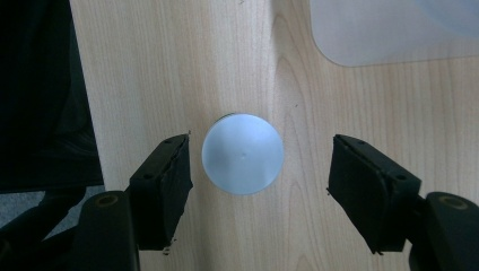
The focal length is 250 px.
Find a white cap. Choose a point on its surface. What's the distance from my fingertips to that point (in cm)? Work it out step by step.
Where the fingertips would meet: pixel (258, 149), depth ≈ 11.2 cm
White cap: pixel (243, 151), depth ≈ 11.9 cm
Ahead = object depth - fingertip depth = 11.9 - 11.2 = 0.7 cm
Right of the fingertips ≈ -0.7 cm
Down from the fingertips ≈ 0.1 cm
Total distance = √(ahead² + right² + down²) = √(0.7² + (-0.7)² + 0.1²) = 1.0 cm
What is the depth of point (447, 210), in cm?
6.2
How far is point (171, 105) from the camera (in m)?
0.17
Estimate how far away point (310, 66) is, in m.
0.17
